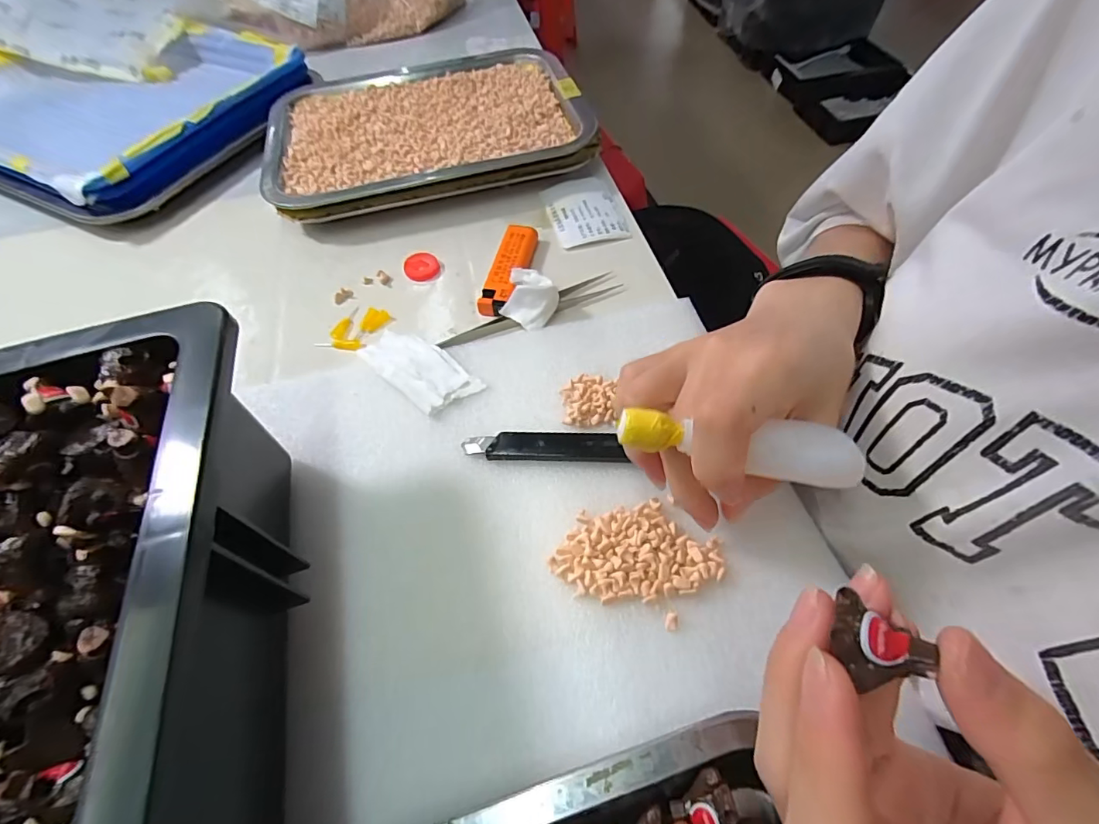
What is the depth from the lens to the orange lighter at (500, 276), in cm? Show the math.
Edges: (527, 226), (490, 317)
True size across the line of sight ≈ 6.9 cm
Size in the image = √((527 − 490)² + (317 − 226)²) = 98 px
Focal length ≈ 480 px
Depth = focal length × true size ÷ size in the image = 480 × 6.9 ÷ 98 = 33.8 cm
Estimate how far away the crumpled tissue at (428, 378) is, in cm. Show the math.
Edges: (382, 332), (463, 398)
True size across the line of sight ≈ 6.4 cm
Size in the image = √((463 − 382)² + (398 − 332)²) = 104 px
Depth = focal length × true size ÷ size in the image = 480 × 6.4 ÷ 104 = 29.5 cm
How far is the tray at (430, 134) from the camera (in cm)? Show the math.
Edges: (259, 183), (595, 117)
True size across the line of sight ≈ 29.6 cm
Size in the image = √((595 − 259)² + (183 − 117)²) = 342 px
Depth = focal length × true size ÷ size in the image = 480 × 29.6 ÷ 342 = 41.5 cm
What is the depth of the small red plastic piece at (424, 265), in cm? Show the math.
Edges: (402, 267), (441, 267)
True size across the line of sight ≈ 2.8 cm
Size in the image = 441 − 402 = 39 px
Depth = focal length × true size ÷ size in the image = 480 × 2.8 ÷ 39 = 34.5 cm
